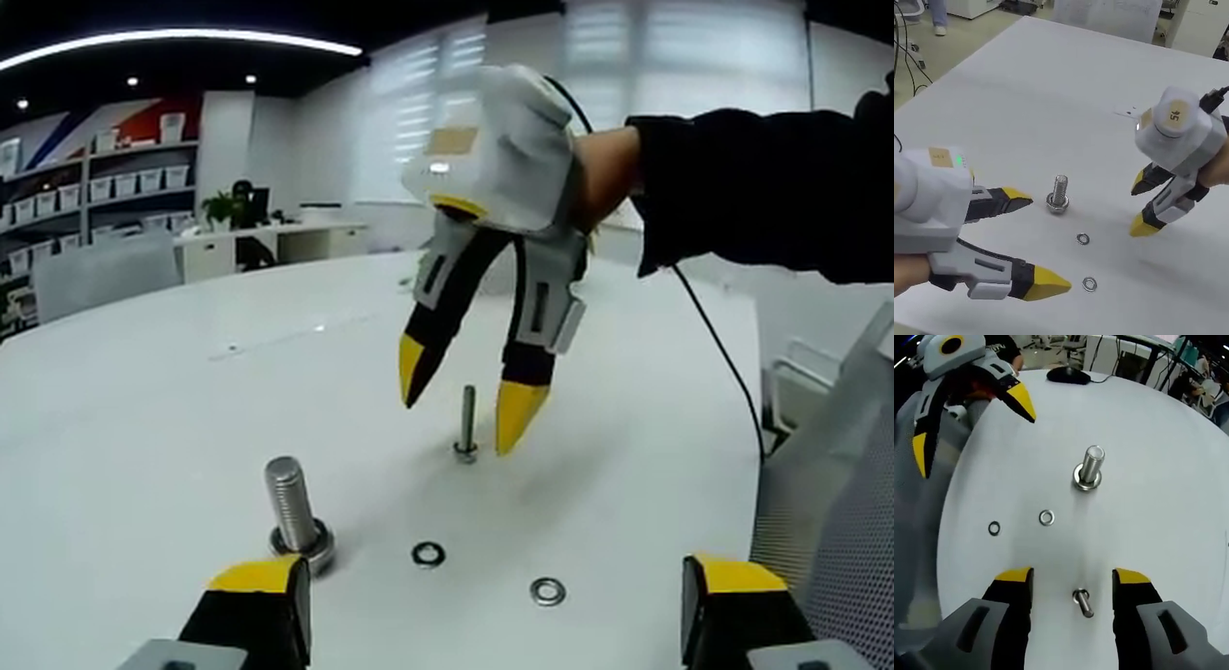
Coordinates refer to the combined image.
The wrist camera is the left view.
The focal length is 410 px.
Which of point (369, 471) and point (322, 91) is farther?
point (322, 91)

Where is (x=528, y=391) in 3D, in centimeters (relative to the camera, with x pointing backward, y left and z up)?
(-22.1, -4.5, -3.1)

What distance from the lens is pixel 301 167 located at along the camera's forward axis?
187.51 inches

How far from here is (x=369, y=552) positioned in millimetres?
206

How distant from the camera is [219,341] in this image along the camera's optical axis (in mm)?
523

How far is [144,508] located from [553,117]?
329 mm

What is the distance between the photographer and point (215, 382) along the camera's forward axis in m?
0.403

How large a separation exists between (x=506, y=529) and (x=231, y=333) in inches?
19.70

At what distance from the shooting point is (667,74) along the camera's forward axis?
1.904 m

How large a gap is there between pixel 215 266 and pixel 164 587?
2.481 metres

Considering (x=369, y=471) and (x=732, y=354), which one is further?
(x=732, y=354)

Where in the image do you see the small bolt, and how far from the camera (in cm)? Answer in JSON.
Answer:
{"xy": [466, 423], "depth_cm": 29.3}

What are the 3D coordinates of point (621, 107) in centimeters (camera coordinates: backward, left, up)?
(-217.1, -105.3, 149.5)

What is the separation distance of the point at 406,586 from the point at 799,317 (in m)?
2.410

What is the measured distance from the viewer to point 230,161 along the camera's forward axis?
13.687ft

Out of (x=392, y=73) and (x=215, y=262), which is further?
(x=392, y=73)

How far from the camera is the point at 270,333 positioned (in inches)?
21.95

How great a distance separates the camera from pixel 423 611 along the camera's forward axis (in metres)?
0.170
